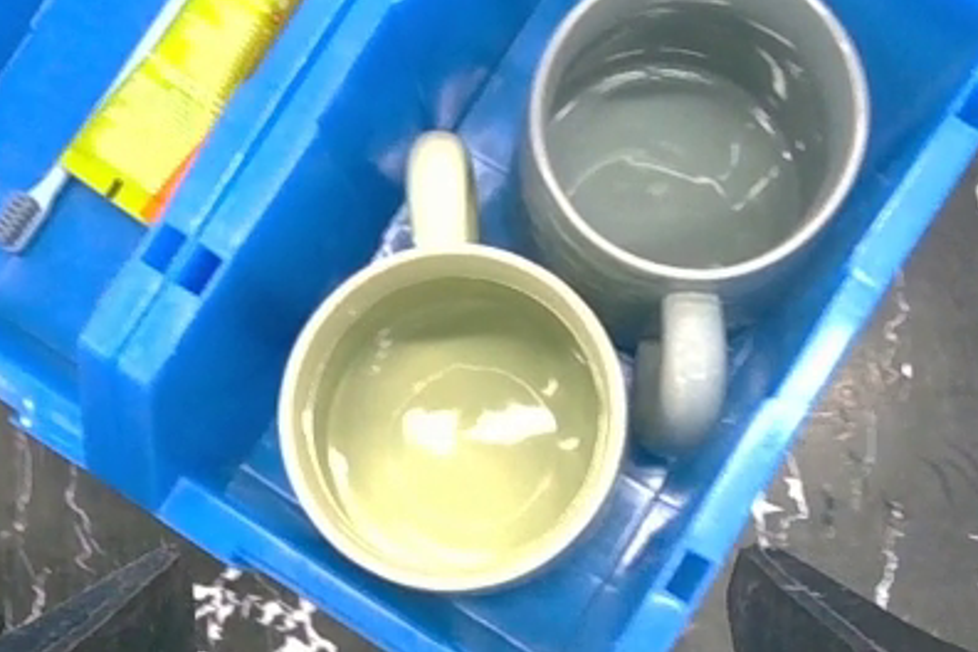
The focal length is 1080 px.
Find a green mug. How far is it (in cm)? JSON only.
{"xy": [450, 386], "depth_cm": 31.8}
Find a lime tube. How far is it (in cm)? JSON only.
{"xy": [151, 122], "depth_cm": 36.3}
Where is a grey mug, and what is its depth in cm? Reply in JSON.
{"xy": [697, 109], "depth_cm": 36.0}
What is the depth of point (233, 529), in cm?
31.4
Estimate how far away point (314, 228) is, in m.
0.298
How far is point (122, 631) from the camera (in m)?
0.117
